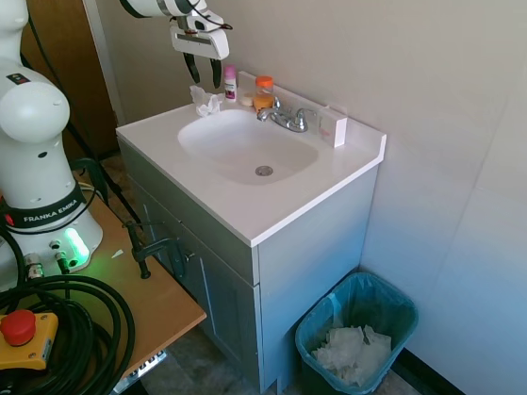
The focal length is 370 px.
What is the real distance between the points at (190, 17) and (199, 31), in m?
0.039
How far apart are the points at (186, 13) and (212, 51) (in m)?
0.131
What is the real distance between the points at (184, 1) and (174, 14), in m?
0.046
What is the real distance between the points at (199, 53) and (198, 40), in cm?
3.8
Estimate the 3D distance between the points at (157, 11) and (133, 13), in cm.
6.7
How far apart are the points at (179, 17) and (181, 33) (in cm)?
7.7
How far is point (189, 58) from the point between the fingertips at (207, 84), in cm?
8.9
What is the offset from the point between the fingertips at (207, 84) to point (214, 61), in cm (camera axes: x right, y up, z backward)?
4.1, 4.3, 8.7
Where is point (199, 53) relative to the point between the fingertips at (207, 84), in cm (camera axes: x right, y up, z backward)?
-0.3, 6.9, 8.1
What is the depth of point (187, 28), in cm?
98.6
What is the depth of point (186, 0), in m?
0.868
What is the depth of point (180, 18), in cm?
97.4
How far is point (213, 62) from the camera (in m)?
1.044
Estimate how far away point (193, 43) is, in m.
1.038
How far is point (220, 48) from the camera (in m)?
0.993
